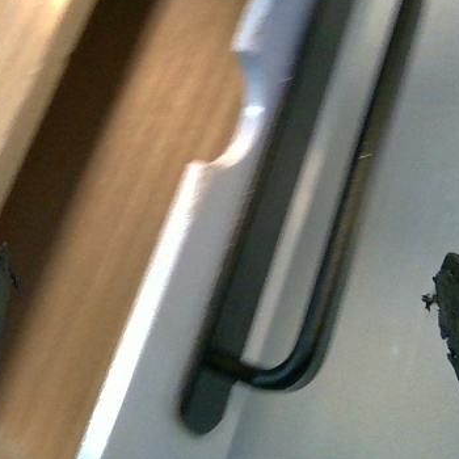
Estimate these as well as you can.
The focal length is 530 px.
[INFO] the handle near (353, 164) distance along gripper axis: 0.07 meters
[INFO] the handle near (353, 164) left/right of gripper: Right
